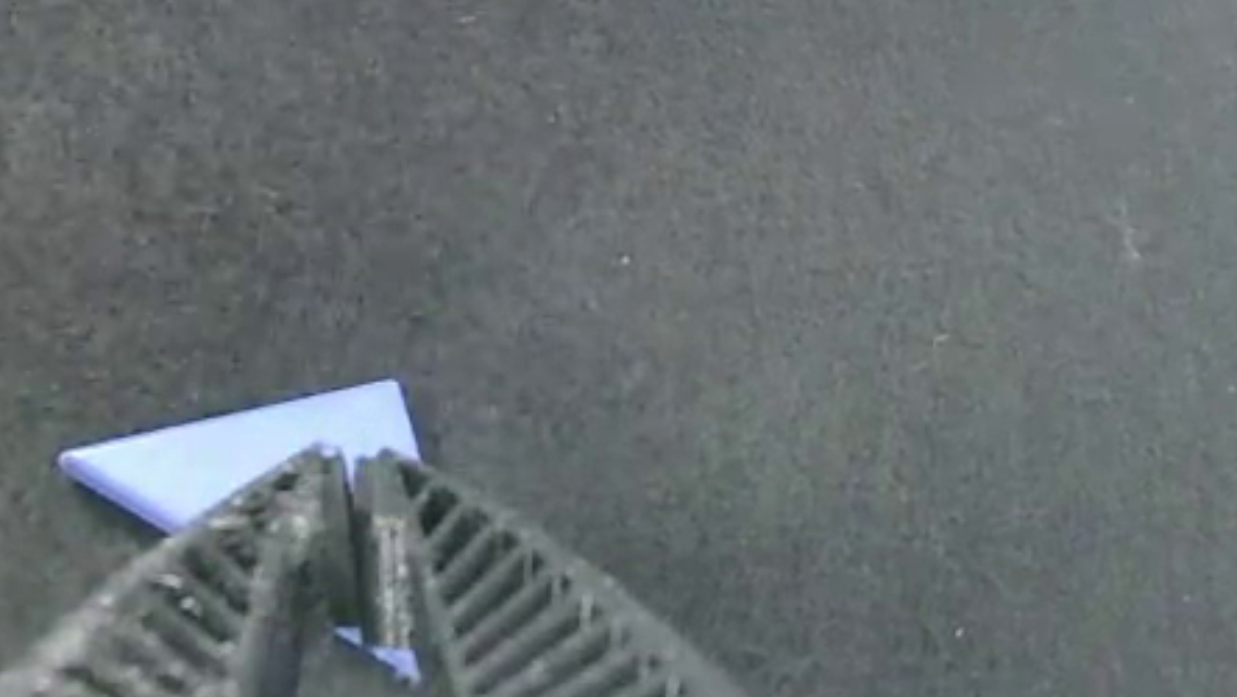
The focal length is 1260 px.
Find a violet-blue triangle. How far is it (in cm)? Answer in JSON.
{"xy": [238, 447], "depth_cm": 17.5}
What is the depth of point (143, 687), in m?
0.10
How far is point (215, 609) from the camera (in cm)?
10.9
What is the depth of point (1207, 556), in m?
0.21
